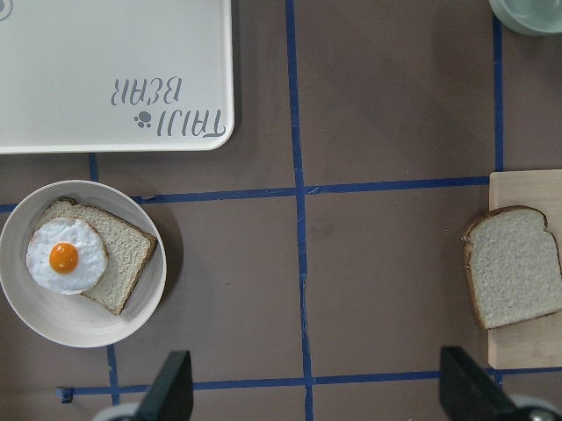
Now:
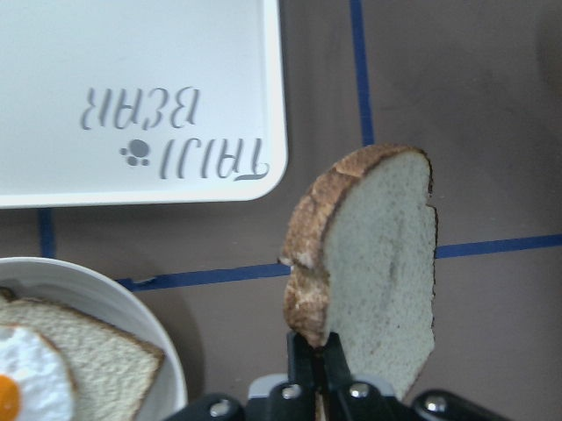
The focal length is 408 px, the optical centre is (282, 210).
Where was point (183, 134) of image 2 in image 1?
[171, 107]
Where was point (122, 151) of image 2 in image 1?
[135, 118]
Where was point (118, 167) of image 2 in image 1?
[133, 129]
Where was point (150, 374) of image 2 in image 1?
[146, 250]
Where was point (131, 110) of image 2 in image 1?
[140, 93]
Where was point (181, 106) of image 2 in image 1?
[170, 89]
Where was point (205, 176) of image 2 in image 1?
[184, 134]
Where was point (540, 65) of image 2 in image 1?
[432, 51]
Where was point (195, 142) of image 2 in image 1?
[178, 112]
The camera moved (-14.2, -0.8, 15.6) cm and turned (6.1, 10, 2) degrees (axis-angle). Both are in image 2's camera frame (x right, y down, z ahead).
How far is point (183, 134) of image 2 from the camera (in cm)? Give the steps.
Same point in image 1: (171, 107)
Lens distortion: small
With the camera's turn undone = (171, 107) rotated by (-6.1, -10, -2) degrees = (90, 152)
Disparity in x = 90 - 183 = -93 px
Pixels from centre = 90 - 282 = -192 px
Depth = (focal length * move right - pixels from centre * move ahead) / disparity = (408 * (-14.2) - (-192) * 15.6) / (-93) = (-5793.6 - (-2995.2)) / (-93) = -2798.4 / (-93) = 30.1 cm
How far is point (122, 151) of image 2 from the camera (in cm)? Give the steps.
Same point in image 1: (135, 118)
Lens distortion: small
With the camera's turn undone = (135, 118) rotated by (-6.1, -10, -2) degrees = (49, 164)
Disparity in x = 49 - 122 = -73 px
Pixels from centre = 49 - 282 = -233 px
Depth = (focal length * move right - pixels from centre * move ahead) / disparity = (408 * (-14.2) - (-233) * 15.6) / (-73) = (-5793.6 - (-3634.8)) / (-73) = -2158.8 / (-73) = 29.6 cm
